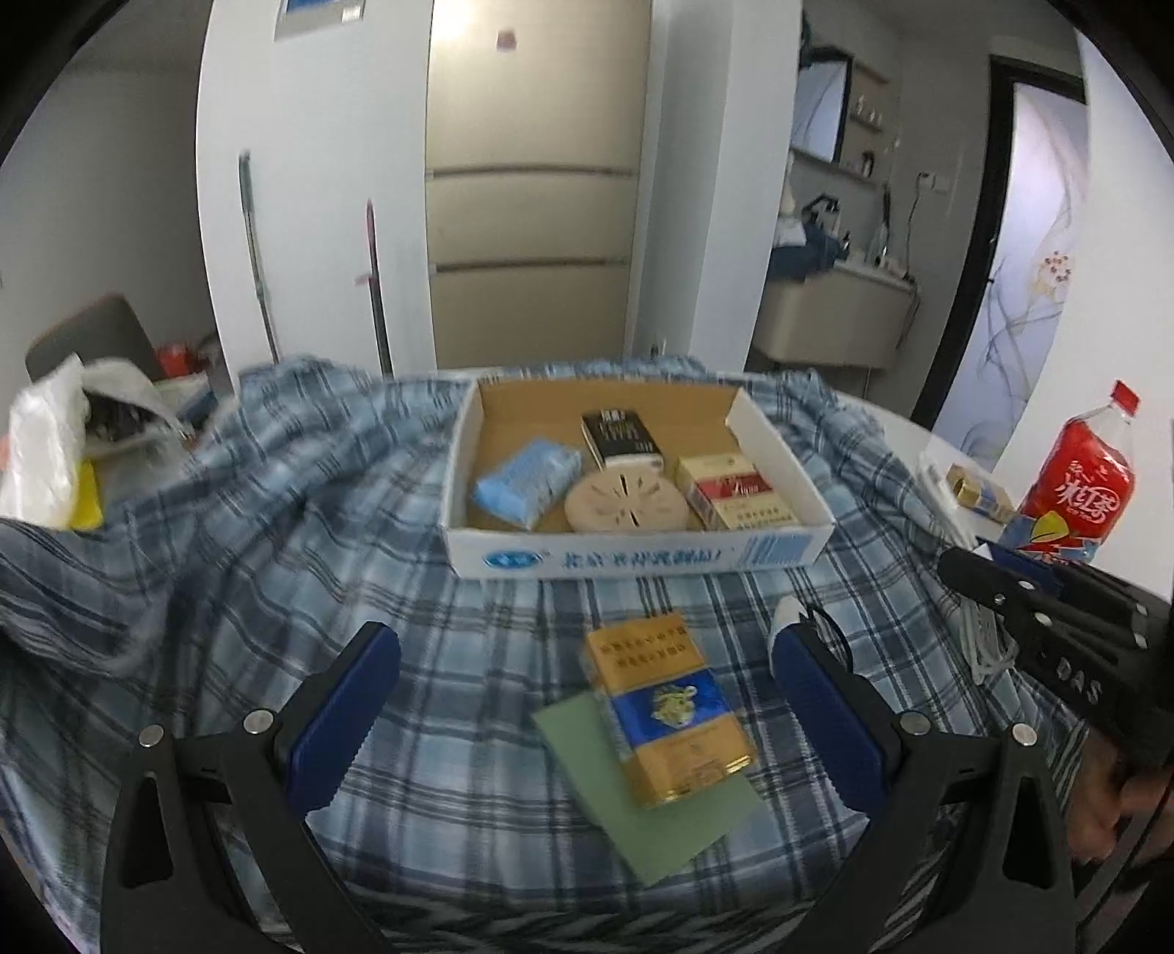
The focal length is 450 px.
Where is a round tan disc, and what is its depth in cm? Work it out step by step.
Location: (617, 498)
Endpoints: (565, 502), (684, 498)
Size in the image = √((684 - 565)² + (502 - 498)²) = 119 px
Physical size ≈ 8.0 cm
Distance = focal length · physical size / size in the image = 450 · 8.0 / 119 = 30.3 cm
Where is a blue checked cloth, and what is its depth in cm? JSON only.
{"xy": [218, 588], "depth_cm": 20.4}
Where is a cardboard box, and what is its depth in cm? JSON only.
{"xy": [503, 415], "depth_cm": 38.4}
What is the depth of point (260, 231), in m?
1.067
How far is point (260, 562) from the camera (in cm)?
23.2
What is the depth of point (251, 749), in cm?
5.2
